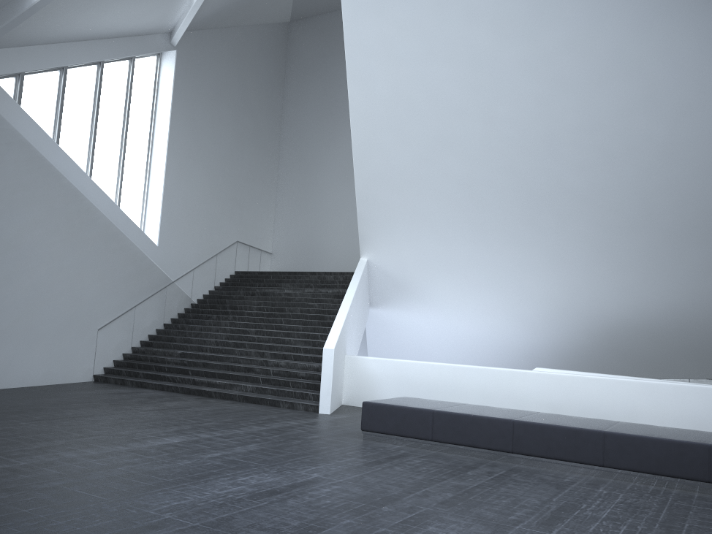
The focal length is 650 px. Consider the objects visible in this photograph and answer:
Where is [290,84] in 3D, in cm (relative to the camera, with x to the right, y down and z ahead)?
(-278, -775, 2748)

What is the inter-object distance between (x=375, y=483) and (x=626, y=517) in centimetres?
247

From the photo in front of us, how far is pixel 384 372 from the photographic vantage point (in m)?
13.9

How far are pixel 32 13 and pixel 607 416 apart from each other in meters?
12.2

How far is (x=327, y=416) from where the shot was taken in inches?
477

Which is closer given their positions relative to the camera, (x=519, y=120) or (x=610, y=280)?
(x=519, y=120)

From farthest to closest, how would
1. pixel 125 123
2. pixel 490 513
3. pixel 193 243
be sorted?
pixel 193 243
pixel 125 123
pixel 490 513

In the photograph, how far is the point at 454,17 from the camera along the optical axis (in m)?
11.6

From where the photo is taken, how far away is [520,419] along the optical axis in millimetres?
8689

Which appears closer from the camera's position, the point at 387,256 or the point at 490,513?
the point at 490,513

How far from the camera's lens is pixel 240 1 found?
19.9 metres

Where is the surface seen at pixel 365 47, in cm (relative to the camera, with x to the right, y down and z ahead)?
(20, -445, 1312)

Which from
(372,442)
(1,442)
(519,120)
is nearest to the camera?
(1,442)

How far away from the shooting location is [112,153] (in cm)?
1736

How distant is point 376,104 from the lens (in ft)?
46.2

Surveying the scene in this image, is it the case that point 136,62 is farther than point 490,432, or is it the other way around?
point 136,62

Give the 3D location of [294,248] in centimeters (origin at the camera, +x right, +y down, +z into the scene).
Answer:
(-251, -74, 2632)

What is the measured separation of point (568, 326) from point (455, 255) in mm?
3216

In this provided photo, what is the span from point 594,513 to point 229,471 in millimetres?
3746

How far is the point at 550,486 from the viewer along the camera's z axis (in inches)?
287

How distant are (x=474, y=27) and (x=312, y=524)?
362 inches

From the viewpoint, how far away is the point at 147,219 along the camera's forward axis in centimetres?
1872

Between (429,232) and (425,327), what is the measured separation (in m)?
4.17
